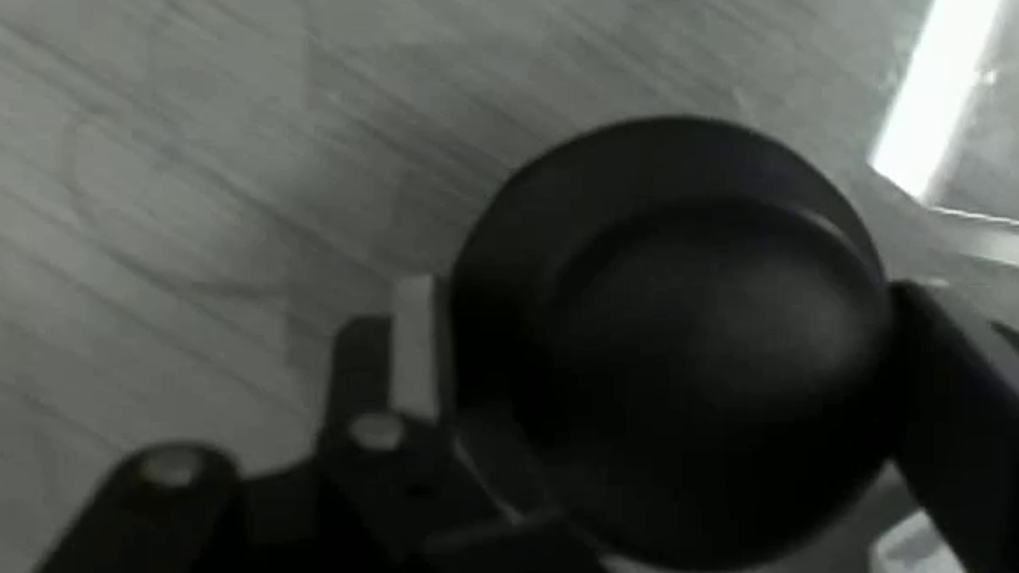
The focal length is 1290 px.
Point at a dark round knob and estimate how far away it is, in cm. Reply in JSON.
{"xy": [667, 270], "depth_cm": 14.8}
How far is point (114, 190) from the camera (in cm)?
19.4
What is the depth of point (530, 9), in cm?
19.3
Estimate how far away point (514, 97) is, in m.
0.195
